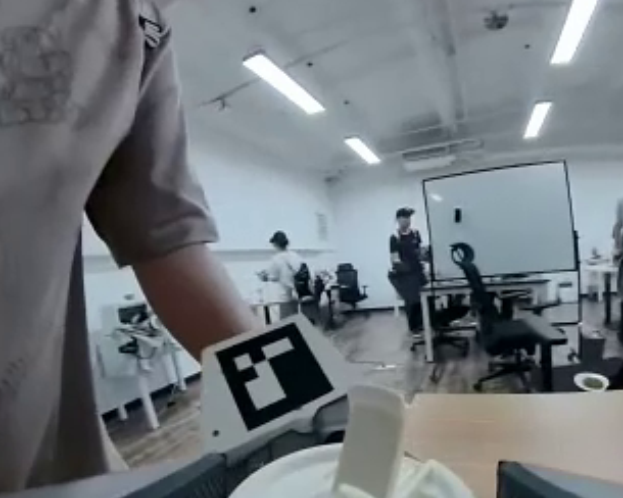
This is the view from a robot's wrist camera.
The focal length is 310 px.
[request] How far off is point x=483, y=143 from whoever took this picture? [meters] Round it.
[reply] approximately 5.07 m
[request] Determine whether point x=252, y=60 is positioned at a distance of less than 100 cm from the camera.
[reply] no
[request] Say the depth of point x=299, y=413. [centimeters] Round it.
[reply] approximately 14 cm
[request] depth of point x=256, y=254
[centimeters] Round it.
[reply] approximately 480 cm
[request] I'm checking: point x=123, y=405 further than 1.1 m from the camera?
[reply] yes
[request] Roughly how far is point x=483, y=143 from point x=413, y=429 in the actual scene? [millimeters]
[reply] approximately 5930 mm
